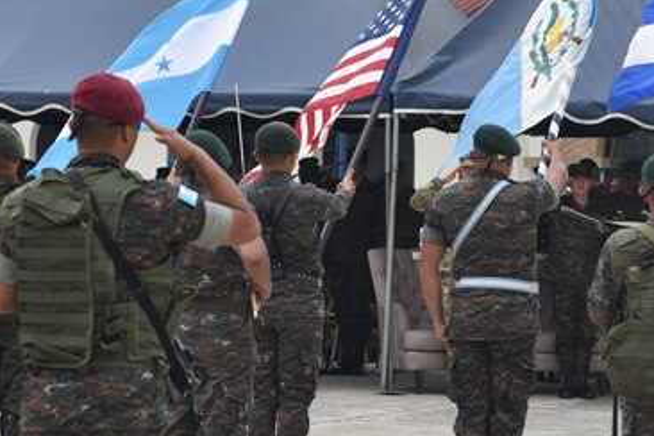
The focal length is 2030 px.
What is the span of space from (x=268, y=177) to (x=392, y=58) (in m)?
3.69

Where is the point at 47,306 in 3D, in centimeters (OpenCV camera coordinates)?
(-85, 27, 624)

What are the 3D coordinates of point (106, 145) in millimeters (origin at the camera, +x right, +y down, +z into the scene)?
(-679, -224, 6318)

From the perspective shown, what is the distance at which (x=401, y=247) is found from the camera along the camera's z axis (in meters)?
18.5

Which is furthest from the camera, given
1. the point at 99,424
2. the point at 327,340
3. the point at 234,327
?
the point at 327,340

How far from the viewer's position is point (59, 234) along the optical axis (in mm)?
6230

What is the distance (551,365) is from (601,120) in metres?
2.18

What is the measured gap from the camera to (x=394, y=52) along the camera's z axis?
1375 cm

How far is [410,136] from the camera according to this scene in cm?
3208

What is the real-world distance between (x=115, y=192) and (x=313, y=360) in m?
4.16

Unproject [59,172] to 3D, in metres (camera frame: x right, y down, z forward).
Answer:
(-0.82, -0.14, 6.34)

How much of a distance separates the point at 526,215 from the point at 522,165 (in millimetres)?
17366

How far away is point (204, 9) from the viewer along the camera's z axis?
39.9ft

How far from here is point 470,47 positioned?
1650 cm

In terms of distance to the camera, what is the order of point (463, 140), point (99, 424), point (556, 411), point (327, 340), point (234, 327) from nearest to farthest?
point (99, 424)
point (234, 327)
point (463, 140)
point (556, 411)
point (327, 340)

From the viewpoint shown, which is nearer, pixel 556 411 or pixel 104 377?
pixel 104 377

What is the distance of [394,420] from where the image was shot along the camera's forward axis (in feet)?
48.8

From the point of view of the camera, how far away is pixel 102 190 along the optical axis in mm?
6240

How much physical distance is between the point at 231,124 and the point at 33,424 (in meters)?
14.1

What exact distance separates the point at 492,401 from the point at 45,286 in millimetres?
4226

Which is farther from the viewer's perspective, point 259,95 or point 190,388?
point 259,95

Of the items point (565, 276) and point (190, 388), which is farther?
point (565, 276)

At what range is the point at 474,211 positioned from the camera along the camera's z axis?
33.0ft
